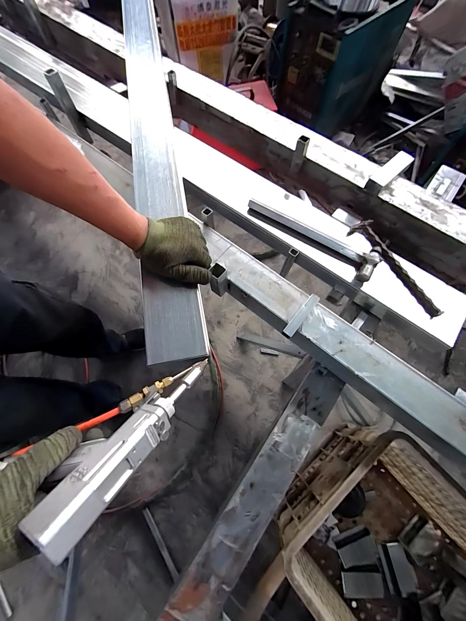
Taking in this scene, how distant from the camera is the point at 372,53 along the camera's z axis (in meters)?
1.257

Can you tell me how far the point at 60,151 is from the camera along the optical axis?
27.4cm

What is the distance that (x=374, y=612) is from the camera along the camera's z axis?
0.606 m

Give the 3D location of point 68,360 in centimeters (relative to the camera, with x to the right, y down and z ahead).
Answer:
(-87.0, 26.5, 128.9)

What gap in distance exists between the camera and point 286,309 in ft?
1.657

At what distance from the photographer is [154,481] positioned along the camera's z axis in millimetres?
1014

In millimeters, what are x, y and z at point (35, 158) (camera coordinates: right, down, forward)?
(-207, -159, 256)

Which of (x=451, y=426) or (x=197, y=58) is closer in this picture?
(x=451, y=426)

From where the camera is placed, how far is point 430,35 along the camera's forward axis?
153.8 cm

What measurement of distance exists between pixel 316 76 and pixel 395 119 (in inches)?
27.13

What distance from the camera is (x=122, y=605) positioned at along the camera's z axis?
2.862ft

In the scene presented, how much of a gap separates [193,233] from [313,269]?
0.322 m

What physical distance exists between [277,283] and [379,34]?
1557mm

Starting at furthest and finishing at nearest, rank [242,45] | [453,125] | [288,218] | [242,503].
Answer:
[242,45], [453,125], [288,218], [242,503]

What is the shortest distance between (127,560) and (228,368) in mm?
822

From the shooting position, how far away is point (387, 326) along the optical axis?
1245mm

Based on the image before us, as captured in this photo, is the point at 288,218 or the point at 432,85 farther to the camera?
the point at 432,85

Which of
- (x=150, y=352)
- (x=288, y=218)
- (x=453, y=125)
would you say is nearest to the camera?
(x=150, y=352)

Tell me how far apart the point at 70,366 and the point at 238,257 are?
1194 millimetres

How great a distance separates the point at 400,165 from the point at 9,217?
202.3cm

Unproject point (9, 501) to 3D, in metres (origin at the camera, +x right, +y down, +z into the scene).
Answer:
(-0.186, 0.159, 0.203)

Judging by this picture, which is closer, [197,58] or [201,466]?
[201,466]

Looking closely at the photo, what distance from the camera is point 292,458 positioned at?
491 millimetres
